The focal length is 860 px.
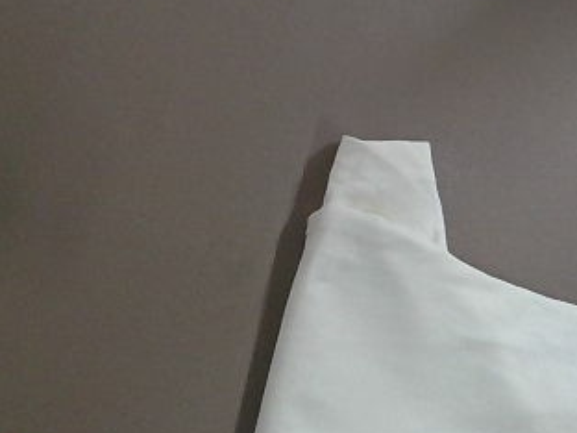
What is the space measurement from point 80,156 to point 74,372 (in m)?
0.076

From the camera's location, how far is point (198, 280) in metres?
0.319

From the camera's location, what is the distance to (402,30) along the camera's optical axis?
383 mm

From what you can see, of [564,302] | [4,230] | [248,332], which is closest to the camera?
[4,230]

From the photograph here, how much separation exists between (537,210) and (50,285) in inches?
8.47

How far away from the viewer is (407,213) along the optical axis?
0.356 m

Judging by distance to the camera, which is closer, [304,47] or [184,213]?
[184,213]

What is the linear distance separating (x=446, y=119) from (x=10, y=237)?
0.625ft

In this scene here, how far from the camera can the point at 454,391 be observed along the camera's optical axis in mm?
343

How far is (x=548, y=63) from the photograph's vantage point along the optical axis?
1.353 feet

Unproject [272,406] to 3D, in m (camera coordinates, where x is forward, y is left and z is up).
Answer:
(0.314, 0.005, -0.068)

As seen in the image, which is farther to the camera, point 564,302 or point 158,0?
point 564,302

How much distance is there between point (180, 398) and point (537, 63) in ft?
0.768

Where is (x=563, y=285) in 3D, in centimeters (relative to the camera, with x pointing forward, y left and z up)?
(38.3, -12.4, -3.2)

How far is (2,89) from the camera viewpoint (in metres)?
0.310

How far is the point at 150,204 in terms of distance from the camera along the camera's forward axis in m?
0.319

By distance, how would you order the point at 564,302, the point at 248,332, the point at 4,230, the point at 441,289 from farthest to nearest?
the point at 564,302
the point at 441,289
the point at 248,332
the point at 4,230

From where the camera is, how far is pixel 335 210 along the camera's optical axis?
34.3 cm

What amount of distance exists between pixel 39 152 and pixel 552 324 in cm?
22.3

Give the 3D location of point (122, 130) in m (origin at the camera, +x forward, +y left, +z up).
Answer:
(0.323, 0.061, 0.032)

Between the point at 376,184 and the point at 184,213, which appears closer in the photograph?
the point at 184,213

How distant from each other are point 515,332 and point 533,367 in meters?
0.017

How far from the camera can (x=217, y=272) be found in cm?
32.3
